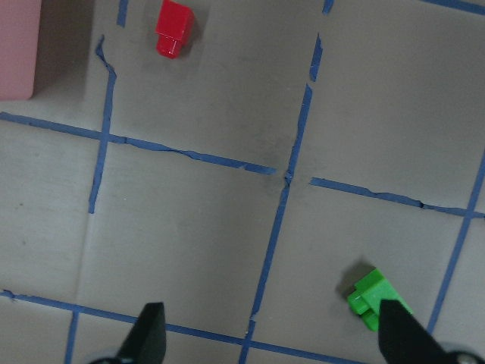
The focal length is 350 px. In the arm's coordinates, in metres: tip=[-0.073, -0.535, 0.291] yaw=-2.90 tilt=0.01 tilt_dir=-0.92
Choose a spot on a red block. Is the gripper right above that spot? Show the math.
Red block: pixel (176, 19)
Where the gripper would land: (255, 203)
Error right in the image ≈ -0.083 m
Error up in the image ≈ 0.215 m
Image right, in the arm's axes = (cos(yaw), sin(yaw)) = (cos(-2.90), sin(-2.90)) = (-0.971, -0.239)
Image up, in the arm's axes = (-sin(yaw), cos(yaw)) = (0.239, -0.971)
Move = error right · image right + error up · image up = -0.083 · (-0.971, -0.239) + 0.215 · (0.239, -0.971) = (0.132, -0.189) m
Target = tip + move = (-0.073, -0.535) + (0.132, -0.189) = (0.059, -0.724) m
Distance to move = √(0.132² + (-0.189)²) = 0.231 m
Lined up (within 0.02 m)? 0.231 ≥ 0.02, so no
